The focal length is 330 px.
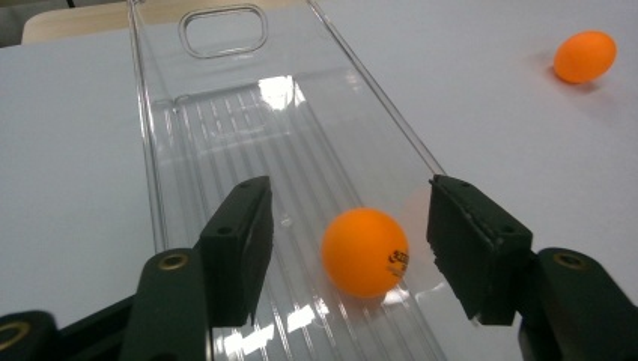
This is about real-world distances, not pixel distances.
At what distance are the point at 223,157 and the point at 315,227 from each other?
0.077 m

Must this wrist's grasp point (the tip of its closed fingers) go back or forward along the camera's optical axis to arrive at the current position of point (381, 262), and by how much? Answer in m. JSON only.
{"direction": "forward", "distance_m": 0.023}

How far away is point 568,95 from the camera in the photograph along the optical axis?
0.270m

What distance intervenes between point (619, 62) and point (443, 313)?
1.024 ft

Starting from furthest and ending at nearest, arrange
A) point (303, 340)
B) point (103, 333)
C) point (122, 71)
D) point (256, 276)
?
point (122, 71)
point (303, 340)
point (256, 276)
point (103, 333)

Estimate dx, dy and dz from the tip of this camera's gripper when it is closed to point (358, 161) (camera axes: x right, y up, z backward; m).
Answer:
(0.016, 0.020, -0.102)

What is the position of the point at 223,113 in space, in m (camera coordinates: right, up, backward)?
(-0.069, 0.048, -0.234)

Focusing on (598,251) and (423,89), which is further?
(423,89)

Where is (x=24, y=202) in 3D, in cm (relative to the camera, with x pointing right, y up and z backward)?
(-17.1, -1.3, -18.8)

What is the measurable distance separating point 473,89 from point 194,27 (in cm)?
24.7

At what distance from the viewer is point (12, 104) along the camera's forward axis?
0.230 meters

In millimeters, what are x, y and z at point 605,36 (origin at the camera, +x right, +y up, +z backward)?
(224, 113, -254)

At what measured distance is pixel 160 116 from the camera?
228 millimetres

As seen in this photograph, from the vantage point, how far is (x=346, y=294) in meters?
0.167

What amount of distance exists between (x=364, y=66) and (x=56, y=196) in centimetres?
23.5

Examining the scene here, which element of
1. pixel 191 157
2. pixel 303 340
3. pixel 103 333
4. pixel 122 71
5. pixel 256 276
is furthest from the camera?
pixel 122 71

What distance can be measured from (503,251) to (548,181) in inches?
7.68

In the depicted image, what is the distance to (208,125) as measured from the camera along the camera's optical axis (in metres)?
0.226

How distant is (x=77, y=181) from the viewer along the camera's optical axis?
19.8 centimetres

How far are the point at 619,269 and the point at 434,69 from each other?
0.617 feet

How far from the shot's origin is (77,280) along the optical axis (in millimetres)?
165

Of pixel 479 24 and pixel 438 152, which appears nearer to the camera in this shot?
pixel 438 152

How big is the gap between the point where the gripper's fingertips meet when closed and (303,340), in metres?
0.081

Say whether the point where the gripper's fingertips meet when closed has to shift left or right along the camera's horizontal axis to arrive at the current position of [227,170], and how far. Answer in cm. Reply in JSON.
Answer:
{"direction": "left", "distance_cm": 6.7}

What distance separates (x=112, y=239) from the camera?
0.584 feet

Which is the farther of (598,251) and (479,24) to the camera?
(479,24)

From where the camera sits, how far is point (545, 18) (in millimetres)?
339
